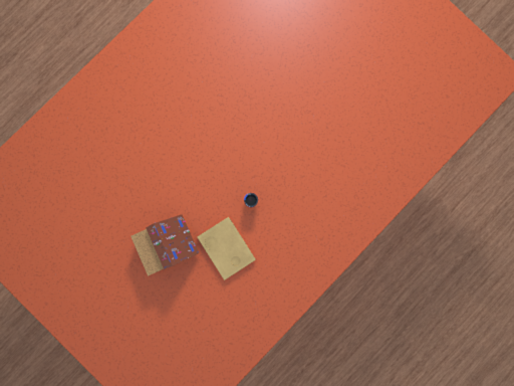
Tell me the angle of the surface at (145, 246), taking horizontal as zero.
0 degrees.
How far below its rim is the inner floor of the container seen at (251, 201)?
5 cm.
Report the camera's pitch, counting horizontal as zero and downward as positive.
86 degrees.
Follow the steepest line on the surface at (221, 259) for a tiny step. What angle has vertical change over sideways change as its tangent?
0 degrees.
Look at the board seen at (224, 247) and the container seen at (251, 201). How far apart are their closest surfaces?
5 cm.
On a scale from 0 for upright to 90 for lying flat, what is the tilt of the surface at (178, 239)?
32 degrees.
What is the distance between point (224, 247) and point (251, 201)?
14 cm.
